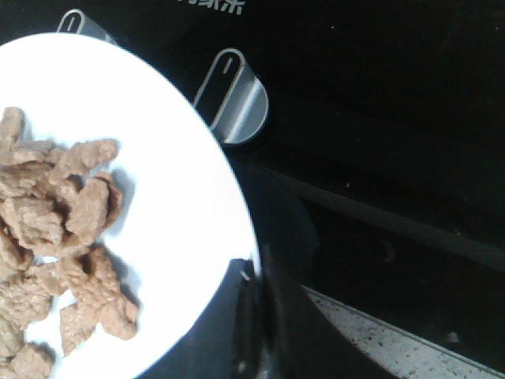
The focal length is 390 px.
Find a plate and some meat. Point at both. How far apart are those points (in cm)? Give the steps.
Plate: at (81, 88), depth ~ 14.3 cm
Meat: at (81, 158), depth ~ 14.9 cm
Offset across the image ~ 2.5 cm
Depth offset = 14.9 - 14.3 = 0.6 cm
Total distance = sqrt(offset across the image**2 + depth offset**2) = sqrt(2.5**2 + 0.6**2) = 2.6 cm
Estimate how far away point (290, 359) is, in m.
0.066
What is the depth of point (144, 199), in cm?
14.7
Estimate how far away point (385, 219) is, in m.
0.194
